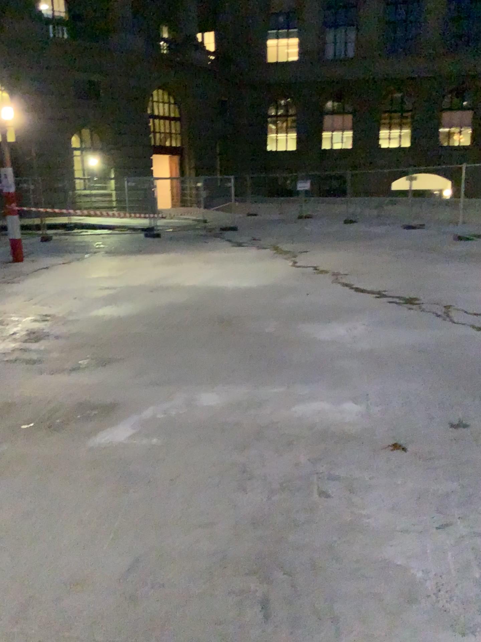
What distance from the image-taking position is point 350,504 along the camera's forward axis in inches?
98.6

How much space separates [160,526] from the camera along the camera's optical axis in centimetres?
235

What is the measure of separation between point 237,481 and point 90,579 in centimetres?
91

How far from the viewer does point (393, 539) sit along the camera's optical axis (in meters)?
2.25

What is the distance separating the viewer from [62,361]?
4.66 meters

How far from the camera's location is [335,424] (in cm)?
341

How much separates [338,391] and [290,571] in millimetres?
2026

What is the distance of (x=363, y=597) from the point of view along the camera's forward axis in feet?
6.35

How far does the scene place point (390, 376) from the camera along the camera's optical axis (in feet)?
14.0

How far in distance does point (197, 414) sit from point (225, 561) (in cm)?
152

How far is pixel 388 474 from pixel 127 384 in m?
2.16

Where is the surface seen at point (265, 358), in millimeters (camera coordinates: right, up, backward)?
(231, -396, -4699)

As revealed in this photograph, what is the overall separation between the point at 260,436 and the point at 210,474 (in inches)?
20.8

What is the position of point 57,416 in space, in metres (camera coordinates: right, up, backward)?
(-1.22, -0.69, -3.55)

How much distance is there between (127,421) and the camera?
3473mm

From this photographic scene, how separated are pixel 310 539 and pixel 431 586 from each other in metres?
0.50

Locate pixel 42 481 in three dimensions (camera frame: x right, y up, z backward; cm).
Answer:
(-102, -86, -273)

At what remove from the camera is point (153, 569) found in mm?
2078
